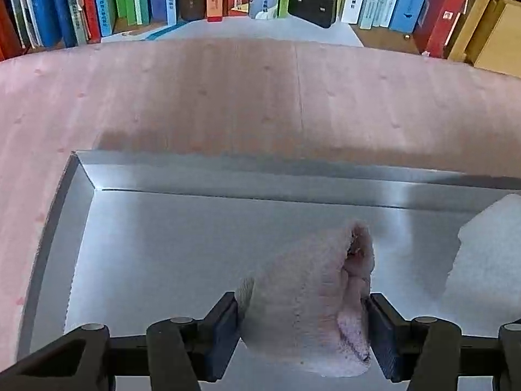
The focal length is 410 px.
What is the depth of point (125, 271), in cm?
18.4
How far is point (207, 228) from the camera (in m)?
0.20
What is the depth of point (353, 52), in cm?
30.1
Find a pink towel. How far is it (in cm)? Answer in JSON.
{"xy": [301, 308], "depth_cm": 12.2}
